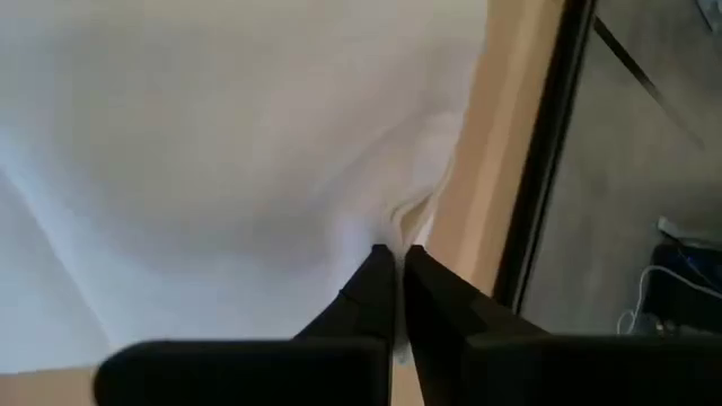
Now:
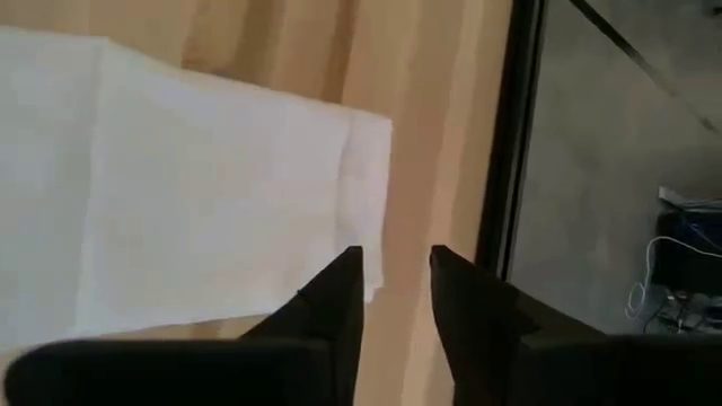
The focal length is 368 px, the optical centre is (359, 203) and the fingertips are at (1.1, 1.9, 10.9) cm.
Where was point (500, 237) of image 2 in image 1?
[522, 260]
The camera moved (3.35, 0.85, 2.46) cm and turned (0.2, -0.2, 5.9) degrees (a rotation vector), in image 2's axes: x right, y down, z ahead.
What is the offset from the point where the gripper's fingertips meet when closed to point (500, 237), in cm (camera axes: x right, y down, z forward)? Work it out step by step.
Match in image 1: (522, 260)
Lens distortion: small
Without the rotation = (522, 260) rotated by (-0.2, 0.2, -5.9) degrees = (529, 244)
Disparity in x = 529 - 500 = 29 px
Pixels from centre = 529 - 359 = 170 px
Depth = (focal length * move right - pixels from centre * move ahead) / disparity = (368 * 3.35 - 170 * 2.46) / 29 = (1232.8 - 418.2) / 29 = 814.6 / 29 = 28.1 cm
Right of the camera = (x - centre x) * depth / focal length = (500 - 359) * 28.1 / 368 = 10.8 cm
Down from the camera = (y - centre y) * depth / focal length = (237 - 203) * 28.1 / 368 = 2.6 cm
Offset = (right, down, depth) - fingertips = (10.8, 2.6, 28.1) - (1.1, 1.9, 10.9) = (9.7, 0.7, 17.2) cm
Between the fingers? no
